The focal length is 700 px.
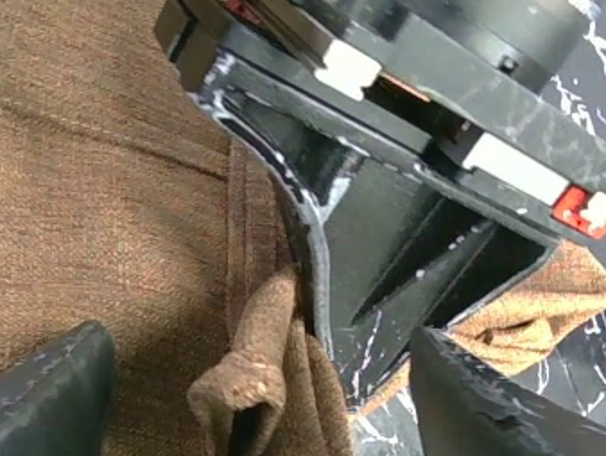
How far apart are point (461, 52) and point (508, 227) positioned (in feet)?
0.229

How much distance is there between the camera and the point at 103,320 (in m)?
0.176

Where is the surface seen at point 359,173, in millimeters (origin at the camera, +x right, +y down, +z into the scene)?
(12, -12, 154)

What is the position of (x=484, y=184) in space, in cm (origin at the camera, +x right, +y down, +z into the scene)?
(3.8, -0.9, 14.7)

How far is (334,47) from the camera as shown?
4.31 inches

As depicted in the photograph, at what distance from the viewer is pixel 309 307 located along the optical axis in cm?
18.4

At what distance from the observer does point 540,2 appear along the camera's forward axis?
0.133 metres

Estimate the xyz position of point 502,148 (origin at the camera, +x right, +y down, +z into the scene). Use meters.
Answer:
(0.040, -0.016, 0.142)

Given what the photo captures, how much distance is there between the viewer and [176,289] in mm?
189

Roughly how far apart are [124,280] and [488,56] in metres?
0.105

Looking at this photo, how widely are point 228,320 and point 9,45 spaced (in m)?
0.095

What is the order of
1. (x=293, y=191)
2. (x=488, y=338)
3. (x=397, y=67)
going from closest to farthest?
(x=397, y=67) < (x=293, y=191) < (x=488, y=338)

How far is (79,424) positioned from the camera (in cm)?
11.7

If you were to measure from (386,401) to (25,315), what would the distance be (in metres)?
0.122

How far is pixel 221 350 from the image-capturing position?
18.9cm

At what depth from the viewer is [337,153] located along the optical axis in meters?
0.145

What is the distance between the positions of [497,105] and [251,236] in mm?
92

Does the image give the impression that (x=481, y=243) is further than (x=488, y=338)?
No

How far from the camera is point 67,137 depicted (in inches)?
7.45

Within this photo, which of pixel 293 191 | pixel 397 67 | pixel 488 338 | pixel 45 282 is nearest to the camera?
pixel 397 67

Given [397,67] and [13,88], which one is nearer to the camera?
[397,67]

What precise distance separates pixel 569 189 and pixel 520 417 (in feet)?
0.223

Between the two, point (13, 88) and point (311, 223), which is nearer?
point (311, 223)
